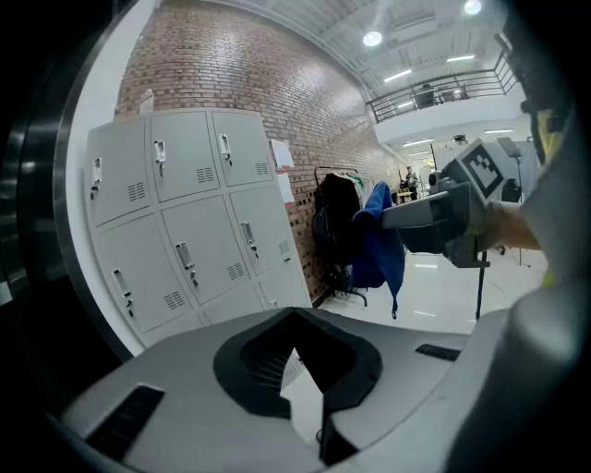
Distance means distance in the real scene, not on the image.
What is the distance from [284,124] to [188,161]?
1216mm

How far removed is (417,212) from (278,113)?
168.3cm

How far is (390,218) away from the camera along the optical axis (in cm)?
14.8

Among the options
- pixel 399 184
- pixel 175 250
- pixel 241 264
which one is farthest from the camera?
pixel 399 184

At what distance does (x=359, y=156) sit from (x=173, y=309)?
3.117 m

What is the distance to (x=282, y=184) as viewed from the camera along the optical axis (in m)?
1.243

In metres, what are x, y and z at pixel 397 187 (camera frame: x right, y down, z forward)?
(3.689, -1.771, 4.251)

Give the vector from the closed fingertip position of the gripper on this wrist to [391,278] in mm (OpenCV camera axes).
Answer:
(115, 0, 44)

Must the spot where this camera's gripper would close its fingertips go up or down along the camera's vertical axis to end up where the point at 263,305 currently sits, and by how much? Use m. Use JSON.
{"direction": "down", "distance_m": 0.313}

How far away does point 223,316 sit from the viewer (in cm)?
55.4

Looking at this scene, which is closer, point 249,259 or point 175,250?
point 175,250

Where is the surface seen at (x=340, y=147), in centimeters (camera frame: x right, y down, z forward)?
(68.3, -137.4, 187.2)

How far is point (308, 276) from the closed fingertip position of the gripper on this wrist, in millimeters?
1458

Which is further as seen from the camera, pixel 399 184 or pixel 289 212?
pixel 399 184

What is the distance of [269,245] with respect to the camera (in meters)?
0.714

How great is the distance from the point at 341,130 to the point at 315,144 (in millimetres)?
884

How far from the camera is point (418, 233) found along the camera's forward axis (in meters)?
0.151

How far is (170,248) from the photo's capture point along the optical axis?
1.410 ft

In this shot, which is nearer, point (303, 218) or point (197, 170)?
point (197, 170)

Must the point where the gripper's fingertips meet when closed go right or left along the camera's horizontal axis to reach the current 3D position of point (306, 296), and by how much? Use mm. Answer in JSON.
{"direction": "right", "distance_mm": 61}

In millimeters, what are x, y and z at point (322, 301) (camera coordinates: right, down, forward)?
(340, 820, 1648)

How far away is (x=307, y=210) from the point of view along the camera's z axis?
57.56 inches

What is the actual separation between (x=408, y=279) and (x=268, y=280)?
6.305 feet

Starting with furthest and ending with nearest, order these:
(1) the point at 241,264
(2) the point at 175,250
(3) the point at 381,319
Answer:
(3) the point at 381,319
(1) the point at 241,264
(2) the point at 175,250

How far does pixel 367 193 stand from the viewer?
1386mm

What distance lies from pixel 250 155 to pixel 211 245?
1.570ft

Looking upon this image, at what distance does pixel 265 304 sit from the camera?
699 millimetres
